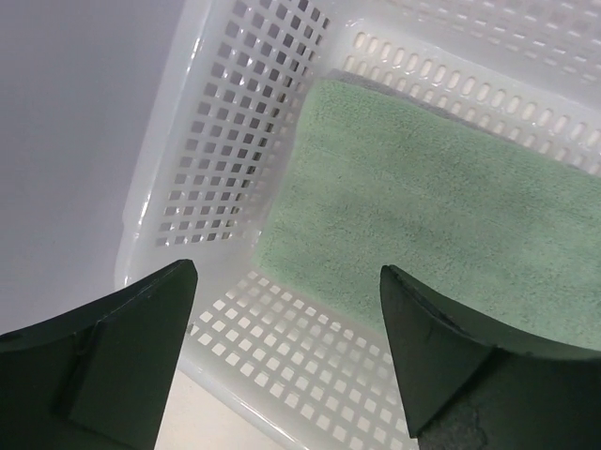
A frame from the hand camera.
**Question:** how far away is the folded pale green towel located at <441, 217> from the camera in this shot
**Answer:** Looks like 21.6 cm.

**Question:** how far away is the spot at <450, 416> from the camera in this shot
**Answer:** Looks like 8.1 cm.

**Question:** how far away is the spot at <568, 424> from the camera in this shot
**Answer:** Looks like 5.0 cm.

**Question:** how far away is the spot at <406, 149> from the camera in this shot
**Answer:** Looks like 21.6 cm.

**Question:** how far away is the spot at <446, 85> from the camera in this shot
**Answer:** Looks like 23.0 cm.

